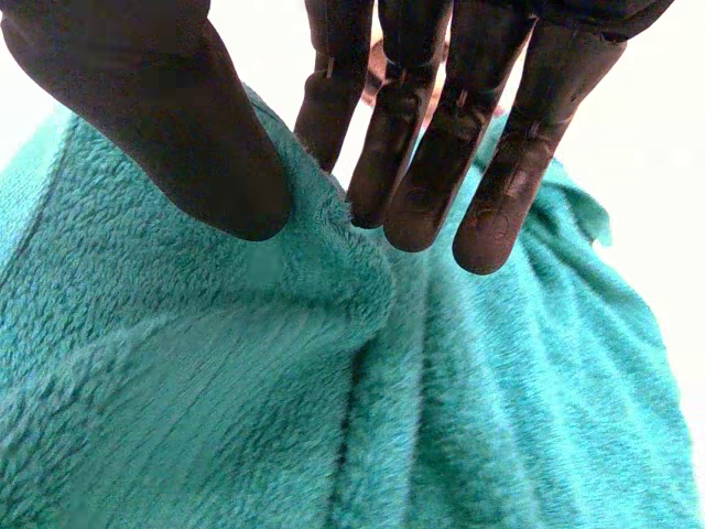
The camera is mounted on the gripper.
**How far away does pixel (462, 114) sit from the point where this was shot?**
About 5.0in.

**Could you estimate how far pixel (464, 133) is from the camera?**
About 5.0in.

**From where the camera stands, is pixel (245, 49) or pixel (266, 23) closer?**
Pixel (245, 49).

**Who's closer to the camera, pixel (697, 389) or pixel (703, 229)?**
Pixel (697, 389).

**I need to know: is pixel (297, 87) over 10in from the camera? Return a boolean.**
True

**Pixel (266, 23) and pixel (697, 389): distance?**
About 17.9in.

**Length of the straight line joining pixel (464, 133) and pixel (245, 49)?**
About 9.8in.

